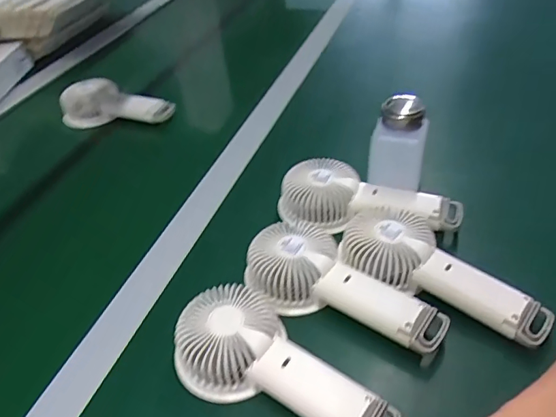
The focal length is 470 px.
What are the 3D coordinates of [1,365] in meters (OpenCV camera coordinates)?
(-0.424, 0.241, 0.722)

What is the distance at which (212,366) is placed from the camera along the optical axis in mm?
342

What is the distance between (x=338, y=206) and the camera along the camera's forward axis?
0.479 meters

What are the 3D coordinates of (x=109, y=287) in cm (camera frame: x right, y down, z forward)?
(-28.0, 13.2, 78.1)

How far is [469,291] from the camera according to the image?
0.382 meters

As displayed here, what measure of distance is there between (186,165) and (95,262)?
0.748ft

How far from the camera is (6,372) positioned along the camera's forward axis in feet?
2.373

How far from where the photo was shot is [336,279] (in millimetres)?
392

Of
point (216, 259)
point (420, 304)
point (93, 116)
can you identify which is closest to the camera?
point (420, 304)

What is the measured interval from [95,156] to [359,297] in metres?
0.509

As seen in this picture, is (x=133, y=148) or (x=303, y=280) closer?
(x=303, y=280)

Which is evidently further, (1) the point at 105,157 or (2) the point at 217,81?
(2) the point at 217,81

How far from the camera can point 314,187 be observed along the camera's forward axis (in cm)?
47.4

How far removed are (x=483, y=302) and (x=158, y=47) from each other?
1275 millimetres

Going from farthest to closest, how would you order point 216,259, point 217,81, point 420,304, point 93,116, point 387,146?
point 217,81 > point 216,259 > point 93,116 > point 387,146 > point 420,304

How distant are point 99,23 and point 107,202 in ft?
1.676

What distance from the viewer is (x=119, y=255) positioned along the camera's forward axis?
770 millimetres

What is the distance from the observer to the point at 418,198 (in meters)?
0.470

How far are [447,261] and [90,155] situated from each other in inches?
21.86

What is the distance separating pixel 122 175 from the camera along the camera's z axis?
0.727 m

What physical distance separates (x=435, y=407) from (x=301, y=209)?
0.215 metres

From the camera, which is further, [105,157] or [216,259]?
[216,259]

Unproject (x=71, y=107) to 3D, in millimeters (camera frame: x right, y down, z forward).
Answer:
(-312, -153, 712)
